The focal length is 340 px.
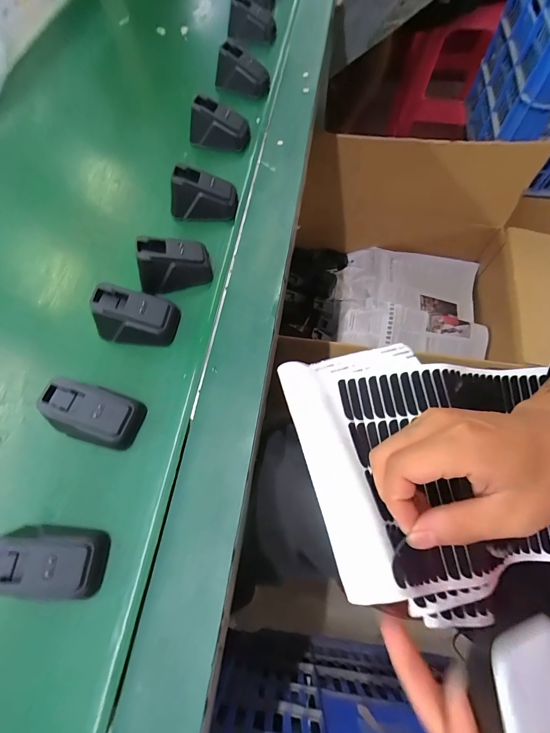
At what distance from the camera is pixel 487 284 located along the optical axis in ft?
2.683

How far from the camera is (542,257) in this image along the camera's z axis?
75.4 centimetres

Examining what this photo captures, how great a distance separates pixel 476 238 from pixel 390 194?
0.826 feet

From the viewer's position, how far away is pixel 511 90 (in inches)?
31.17

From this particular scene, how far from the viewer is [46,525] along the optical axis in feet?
0.801

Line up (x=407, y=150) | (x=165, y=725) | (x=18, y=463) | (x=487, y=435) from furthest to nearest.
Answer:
(x=407, y=150), (x=18, y=463), (x=165, y=725), (x=487, y=435)

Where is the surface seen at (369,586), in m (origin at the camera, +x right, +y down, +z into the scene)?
(0.058, 0.134, 0.204)

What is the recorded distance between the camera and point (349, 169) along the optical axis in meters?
0.728

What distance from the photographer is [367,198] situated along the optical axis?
0.792m

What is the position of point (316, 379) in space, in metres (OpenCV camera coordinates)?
(0.037, 0.012, 0.297)

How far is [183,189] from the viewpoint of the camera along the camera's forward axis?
1.121 feet

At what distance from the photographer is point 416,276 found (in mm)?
865

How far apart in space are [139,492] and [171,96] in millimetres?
1303

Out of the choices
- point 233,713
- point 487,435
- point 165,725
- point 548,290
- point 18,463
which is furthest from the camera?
point 548,290

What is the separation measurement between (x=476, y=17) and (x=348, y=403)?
161.5 centimetres

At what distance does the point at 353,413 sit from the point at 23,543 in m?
0.247

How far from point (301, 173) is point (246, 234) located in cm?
10.8

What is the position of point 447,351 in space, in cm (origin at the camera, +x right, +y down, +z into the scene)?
(39.8, -3.5, 77.7)

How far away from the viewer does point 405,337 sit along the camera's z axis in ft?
2.580

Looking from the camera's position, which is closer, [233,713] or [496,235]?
[233,713]

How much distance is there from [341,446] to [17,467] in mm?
257

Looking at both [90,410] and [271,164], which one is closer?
[90,410]

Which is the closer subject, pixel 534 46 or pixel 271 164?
pixel 271 164
